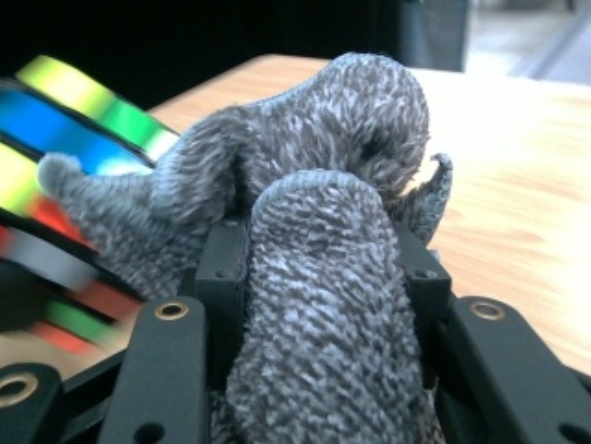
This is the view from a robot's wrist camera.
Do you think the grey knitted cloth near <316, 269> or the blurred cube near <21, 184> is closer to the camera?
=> the grey knitted cloth
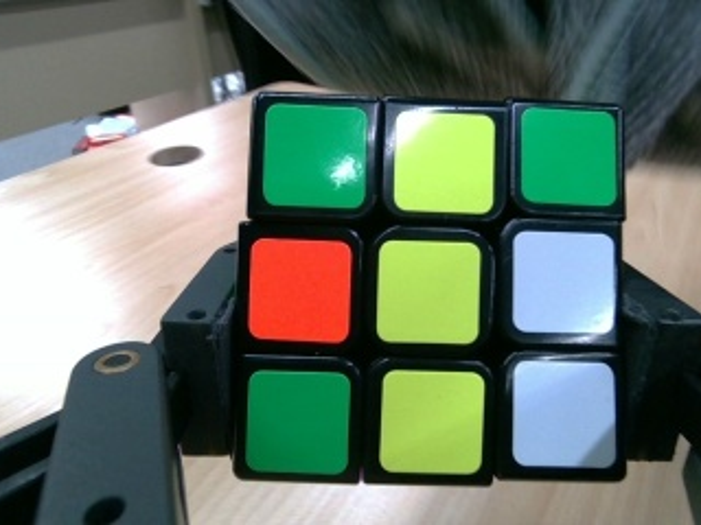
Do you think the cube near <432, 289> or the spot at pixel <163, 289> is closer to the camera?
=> the cube near <432, 289>
